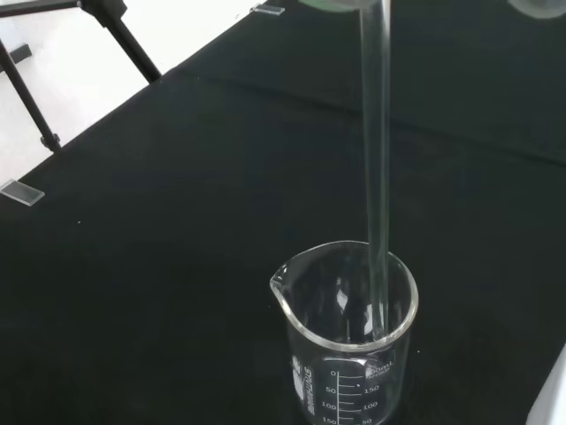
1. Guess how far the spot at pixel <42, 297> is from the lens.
The depth is 40.0 cm.
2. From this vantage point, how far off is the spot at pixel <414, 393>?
I'd say 32.6 cm.
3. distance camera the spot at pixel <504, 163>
The camera is 47.7 cm from the spot at pixel <504, 163>.
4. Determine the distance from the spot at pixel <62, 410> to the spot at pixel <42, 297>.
~9.9 cm
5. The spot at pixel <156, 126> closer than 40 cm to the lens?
No.
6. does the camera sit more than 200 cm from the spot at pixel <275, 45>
No.
